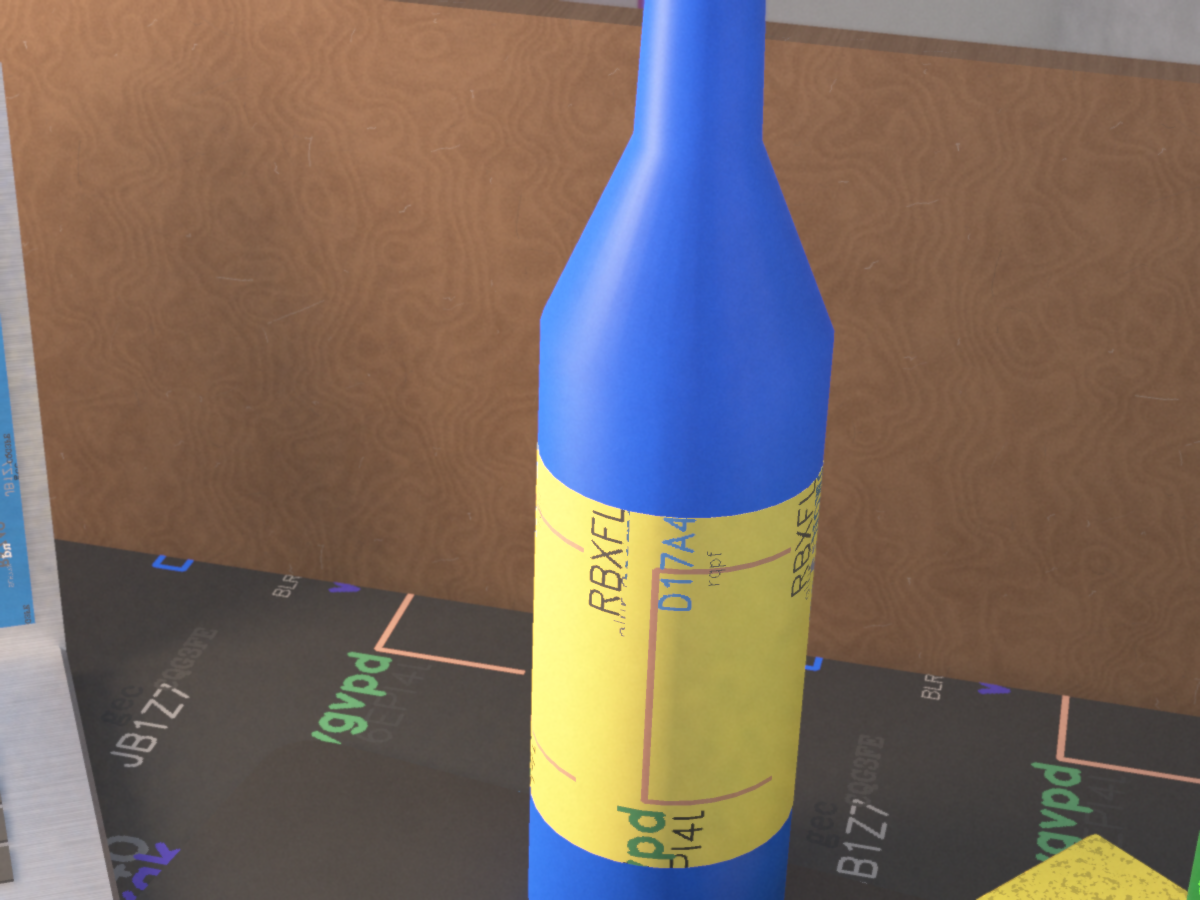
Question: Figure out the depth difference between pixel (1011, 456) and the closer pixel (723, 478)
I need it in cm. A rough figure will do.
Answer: 21 cm.

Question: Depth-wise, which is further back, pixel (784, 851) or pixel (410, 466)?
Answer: Pixel (410, 466).

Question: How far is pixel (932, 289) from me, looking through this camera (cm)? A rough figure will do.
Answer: 75 cm.

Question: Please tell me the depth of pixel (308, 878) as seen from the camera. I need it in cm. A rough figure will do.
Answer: 66 cm.

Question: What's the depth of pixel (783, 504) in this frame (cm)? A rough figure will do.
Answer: 57 cm.

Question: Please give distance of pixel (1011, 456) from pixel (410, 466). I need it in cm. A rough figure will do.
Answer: 22 cm.

